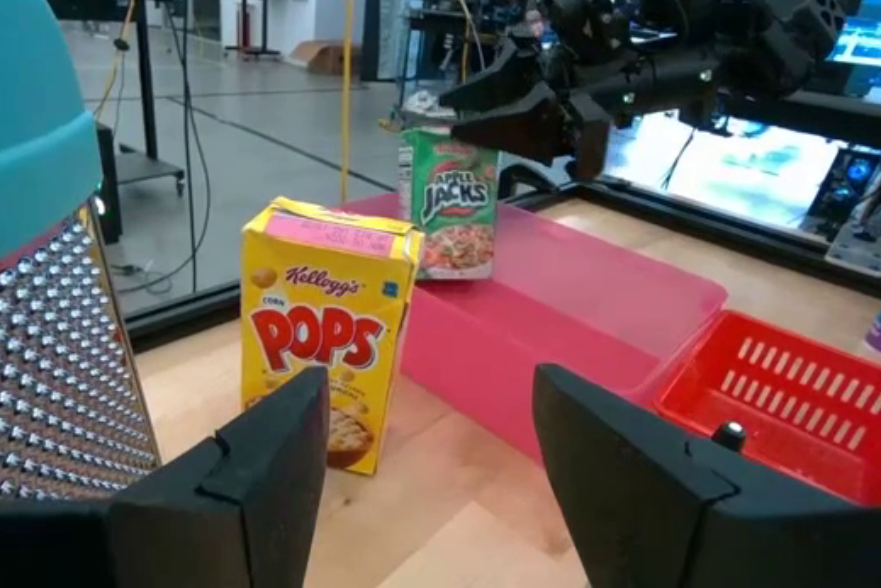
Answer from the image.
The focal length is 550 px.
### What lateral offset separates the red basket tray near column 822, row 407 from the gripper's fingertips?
26.2 centimeters right

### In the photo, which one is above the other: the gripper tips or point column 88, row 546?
the gripper tips

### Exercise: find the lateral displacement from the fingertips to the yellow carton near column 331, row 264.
2.9 centimeters left

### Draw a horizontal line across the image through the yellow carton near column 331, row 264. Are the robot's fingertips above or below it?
below

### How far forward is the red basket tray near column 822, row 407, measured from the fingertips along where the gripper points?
19.1 centimeters

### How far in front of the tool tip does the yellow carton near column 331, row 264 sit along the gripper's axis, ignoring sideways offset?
12.6 centimeters

